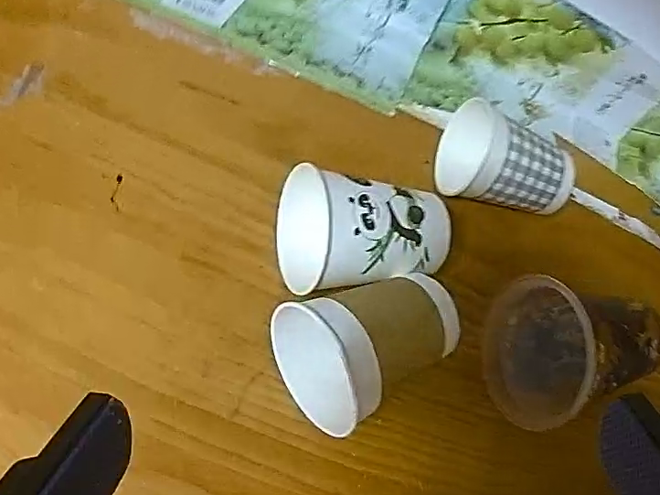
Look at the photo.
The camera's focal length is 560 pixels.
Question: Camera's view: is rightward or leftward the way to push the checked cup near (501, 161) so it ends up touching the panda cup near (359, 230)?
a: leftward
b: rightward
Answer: a

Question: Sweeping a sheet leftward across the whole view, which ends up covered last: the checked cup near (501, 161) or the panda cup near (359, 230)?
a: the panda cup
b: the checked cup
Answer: a

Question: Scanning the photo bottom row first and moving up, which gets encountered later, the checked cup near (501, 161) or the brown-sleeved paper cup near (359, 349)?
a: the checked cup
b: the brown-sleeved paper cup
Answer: a

